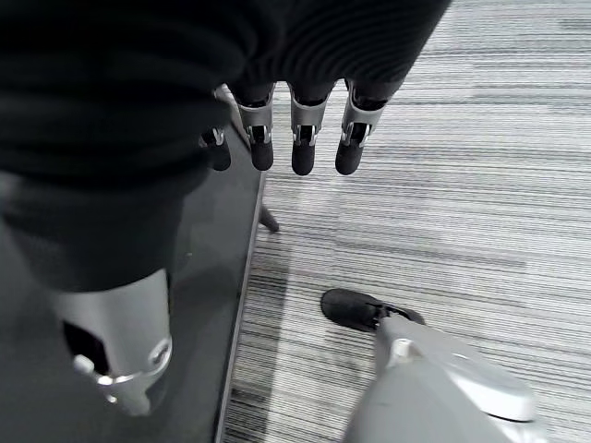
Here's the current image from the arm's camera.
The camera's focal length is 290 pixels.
- depth at point (348, 139): 15.5 centimeters
- depth at point (560, 318): 48.1 centimeters
- which nearer point (265, 287) vs point (505, 408): Point (505, 408)
